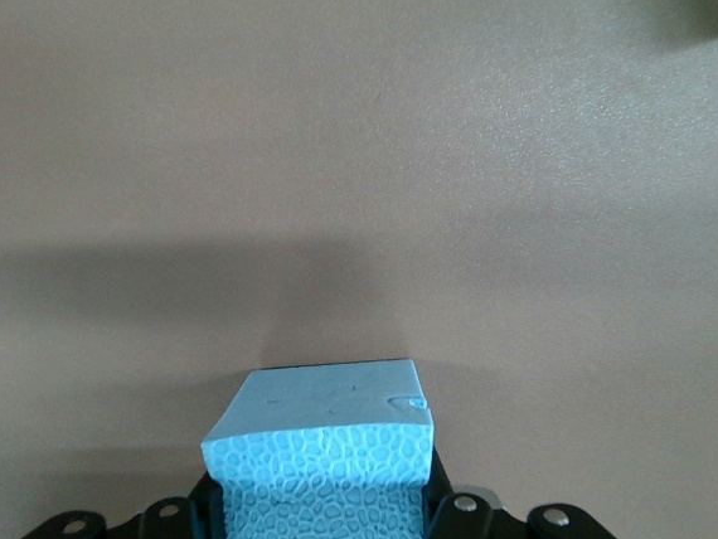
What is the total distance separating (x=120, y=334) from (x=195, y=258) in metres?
0.043

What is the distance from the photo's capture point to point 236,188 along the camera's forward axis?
0.173 metres

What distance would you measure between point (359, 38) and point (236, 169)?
2.40 inches

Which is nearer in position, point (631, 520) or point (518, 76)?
point (518, 76)

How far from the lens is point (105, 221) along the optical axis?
17.8 cm

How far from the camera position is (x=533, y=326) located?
175 millimetres

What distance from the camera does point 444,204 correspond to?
0.559 ft

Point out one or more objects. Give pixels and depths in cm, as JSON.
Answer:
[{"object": "light blue block", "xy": [323, 461], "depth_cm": 12.2}]

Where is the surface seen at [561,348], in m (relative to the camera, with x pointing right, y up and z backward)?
(0.074, -0.029, -0.176)

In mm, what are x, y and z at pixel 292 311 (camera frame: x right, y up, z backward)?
(-24, -15, -178)

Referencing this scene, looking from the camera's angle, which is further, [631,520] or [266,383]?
[631,520]

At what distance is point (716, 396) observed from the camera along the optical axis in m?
0.175

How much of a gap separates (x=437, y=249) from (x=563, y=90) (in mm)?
67

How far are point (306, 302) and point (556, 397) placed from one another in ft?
0.324

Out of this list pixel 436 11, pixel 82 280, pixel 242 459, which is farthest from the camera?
pixel 82 280

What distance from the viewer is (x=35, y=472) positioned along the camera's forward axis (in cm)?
19.6

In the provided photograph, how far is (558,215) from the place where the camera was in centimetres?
16.9

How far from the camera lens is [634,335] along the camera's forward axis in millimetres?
174
